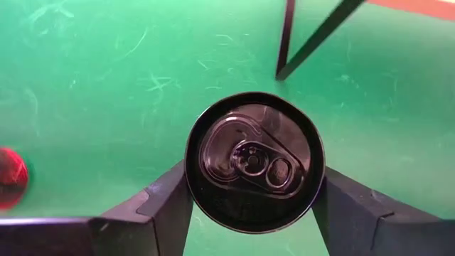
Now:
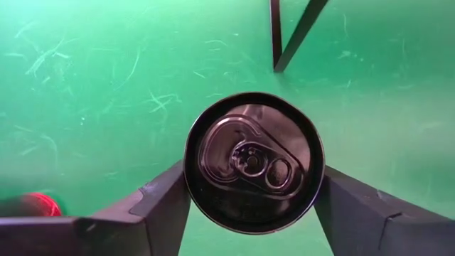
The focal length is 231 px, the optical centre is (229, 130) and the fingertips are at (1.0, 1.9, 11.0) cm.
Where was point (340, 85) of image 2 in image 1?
[334, 105]
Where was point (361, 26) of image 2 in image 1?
[362, 55]
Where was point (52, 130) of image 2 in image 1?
[38, 86]
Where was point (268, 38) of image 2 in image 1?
[277, 44]
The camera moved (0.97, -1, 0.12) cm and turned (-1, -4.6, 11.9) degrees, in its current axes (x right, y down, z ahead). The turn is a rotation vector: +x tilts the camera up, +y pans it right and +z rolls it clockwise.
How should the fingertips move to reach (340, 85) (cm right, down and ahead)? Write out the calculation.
In image 1: (334, 105)
Lens distortion: small
Corrected for the turn = (334, 105) rotated by (1, 4.6, -11.9) degrees = (349, 76)
Shift in x = 349 - 340 = 9 px, too small to triangulate
Depth by eye: about 24.5 cm
Right of the camera = (x - centre x) * depth / focal length = (340 - 229) * 24.5 / 231 = 11.8 cm
Down from the camera = (y - centre y) * depth / focal length = (85 - 130) * 24.5 / 231 = -4.8 cm
From the fingertips = (right, down, depth) - fingertips = (11.8, -4.8, 24.5) - (1.0, 1.9, 11.0) = (10.8, -6.7, 13.5) cm
Between the fingers? no
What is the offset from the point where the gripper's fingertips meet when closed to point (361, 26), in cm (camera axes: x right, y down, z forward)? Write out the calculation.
In image 1: (362, 55)
Lens distortion: small
Corrected for the turn = (362, 55) rotated by (1, 4.6, -11.9) degrees = (369, 17)
Shift in y = 17 - 26 = -9 px, too small to triangulate
Depth by eye: about 24.8 cm
Right of the camera: about 14.4 cm
Down from the camera: about -11.3 cm
From the fingertips = (right, down, depth) - fingertips = (14.4, -11.3, 24.8) - (1.0, 1.9, 11.0) = (13.4, -13.2, 13.8) cm
Between the fingers? no
